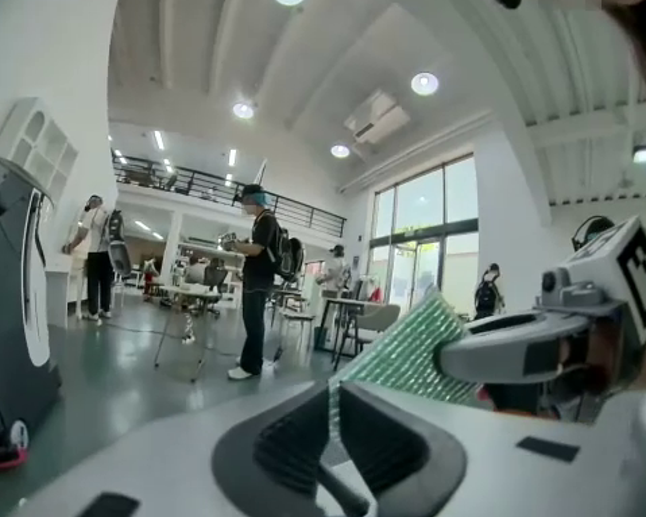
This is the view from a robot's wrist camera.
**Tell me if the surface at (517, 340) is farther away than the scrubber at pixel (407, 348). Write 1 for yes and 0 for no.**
0

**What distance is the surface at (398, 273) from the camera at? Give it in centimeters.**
500.1

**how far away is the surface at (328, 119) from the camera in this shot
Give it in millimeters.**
5130

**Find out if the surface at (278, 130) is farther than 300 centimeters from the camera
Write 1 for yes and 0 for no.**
1

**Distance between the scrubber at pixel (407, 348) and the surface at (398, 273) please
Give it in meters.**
5.240

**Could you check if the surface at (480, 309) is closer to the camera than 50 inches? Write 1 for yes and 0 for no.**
0

